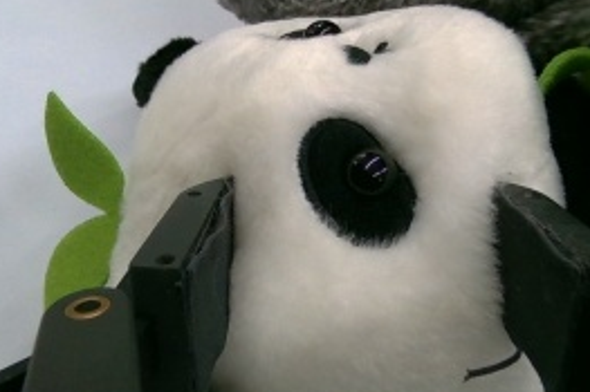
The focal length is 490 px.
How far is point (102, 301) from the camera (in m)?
0.066
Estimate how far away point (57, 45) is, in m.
0.216
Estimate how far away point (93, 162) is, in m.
0.171
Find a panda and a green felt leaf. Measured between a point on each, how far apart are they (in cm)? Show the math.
Panda: at (366, 119), depth: about 9.4 cm
Green felt leaf: at (84, 160), depth: about 17.1 cm
Difference in the image plane: about 9.1 cm
Depth difference = 17.1 - 9.4 = 7.7 cm
Distance = sqrt(difference in the image plane^2 + depth difference^2) = sqrt(9.1^2 + 7.7^2) = 11.9 cm
